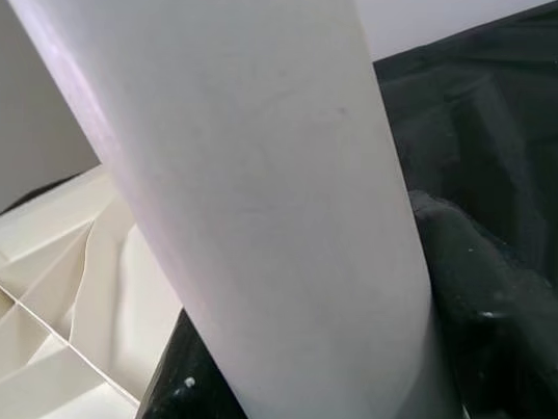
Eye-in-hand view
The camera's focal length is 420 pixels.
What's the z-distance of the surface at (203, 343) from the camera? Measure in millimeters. 62 mm
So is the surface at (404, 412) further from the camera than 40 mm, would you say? Yes
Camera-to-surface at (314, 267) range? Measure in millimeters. 54 mm
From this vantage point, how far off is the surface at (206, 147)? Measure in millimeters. 63 mm
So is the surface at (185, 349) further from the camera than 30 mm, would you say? Yes
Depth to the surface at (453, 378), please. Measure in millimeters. 62 mm
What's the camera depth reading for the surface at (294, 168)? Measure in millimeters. 61 mm
